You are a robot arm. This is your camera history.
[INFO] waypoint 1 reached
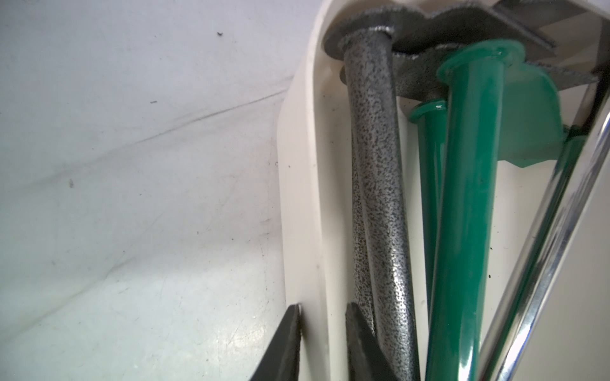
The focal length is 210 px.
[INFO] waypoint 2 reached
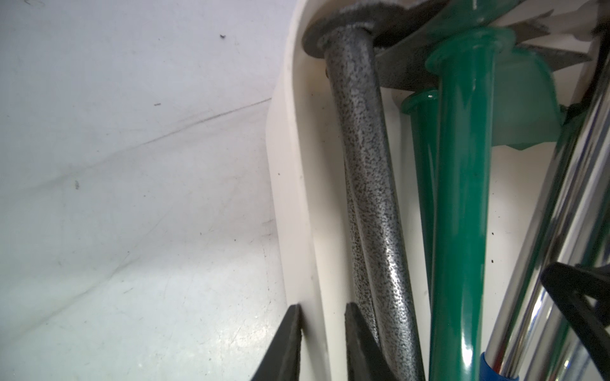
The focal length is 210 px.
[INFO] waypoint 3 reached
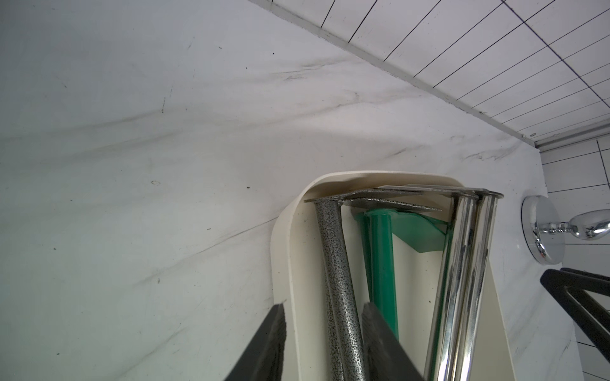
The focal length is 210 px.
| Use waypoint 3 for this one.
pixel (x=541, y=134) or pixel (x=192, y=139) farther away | pixel (x=541, y=134) |
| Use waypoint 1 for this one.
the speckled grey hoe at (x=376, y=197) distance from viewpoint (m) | 0.10 |
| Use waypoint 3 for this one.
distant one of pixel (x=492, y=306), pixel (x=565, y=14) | pixel (x=565, y=14) |
